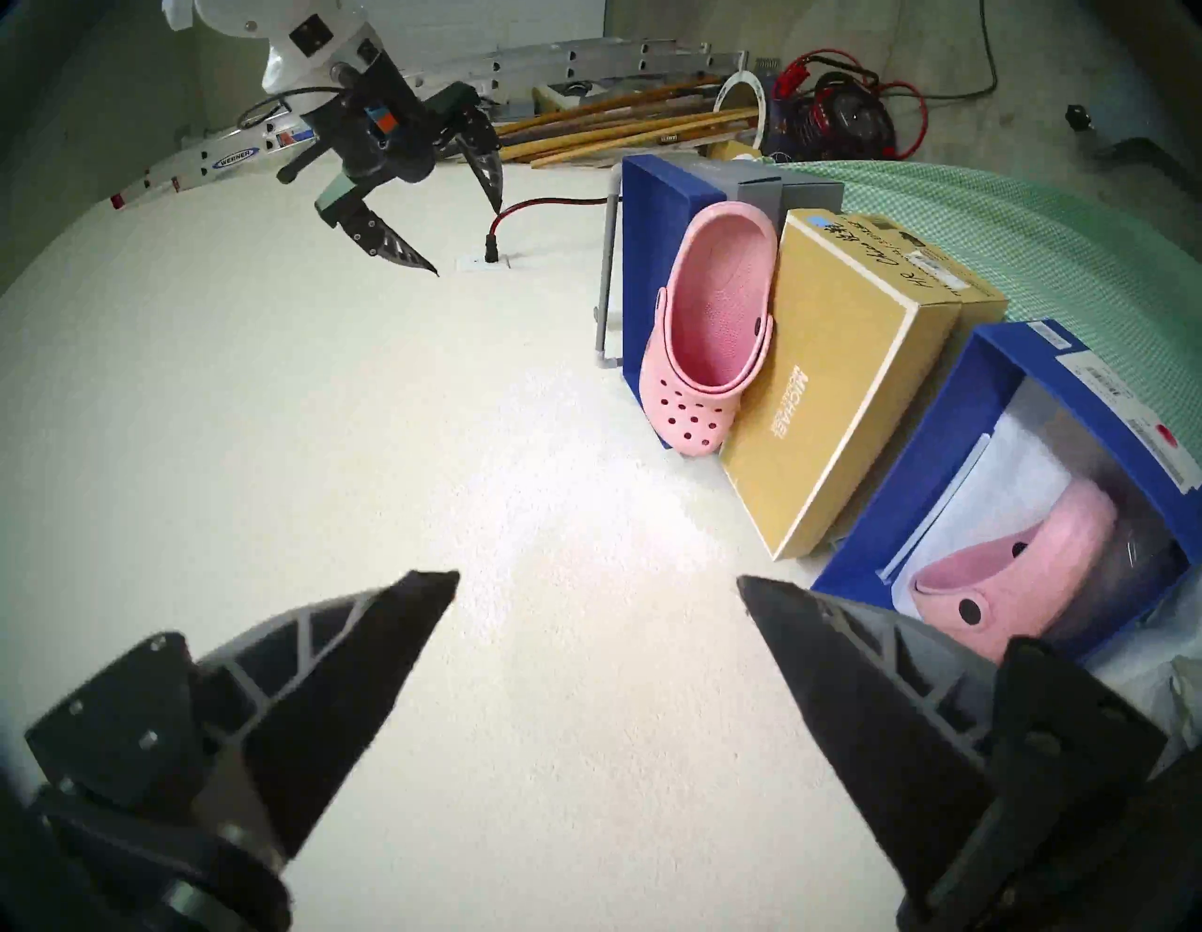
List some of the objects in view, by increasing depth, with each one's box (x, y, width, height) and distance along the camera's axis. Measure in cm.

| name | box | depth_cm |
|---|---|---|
| tan shoe box | [828, 215, 180, 326] | 24.6 |
| tan shoe box | [720, 209, 240, 350] | 28.6 |
| pink clog | [640, 202, 137, 254] | 41.5 |

